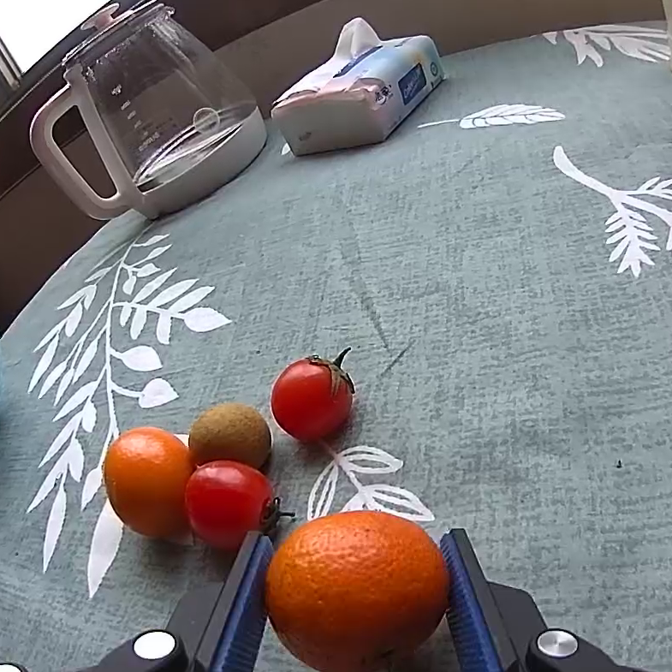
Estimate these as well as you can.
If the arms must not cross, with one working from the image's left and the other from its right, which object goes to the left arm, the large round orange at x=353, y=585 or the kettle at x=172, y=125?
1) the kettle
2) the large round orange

1

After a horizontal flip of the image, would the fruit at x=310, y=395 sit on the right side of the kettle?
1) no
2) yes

1

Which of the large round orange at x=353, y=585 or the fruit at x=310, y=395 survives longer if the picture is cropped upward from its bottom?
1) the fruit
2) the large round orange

1

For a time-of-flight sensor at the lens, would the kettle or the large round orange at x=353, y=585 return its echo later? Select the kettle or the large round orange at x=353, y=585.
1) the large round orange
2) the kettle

2

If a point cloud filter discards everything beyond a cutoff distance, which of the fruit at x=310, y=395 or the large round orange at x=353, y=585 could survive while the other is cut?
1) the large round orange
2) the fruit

1

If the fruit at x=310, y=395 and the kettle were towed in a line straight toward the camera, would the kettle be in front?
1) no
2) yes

1

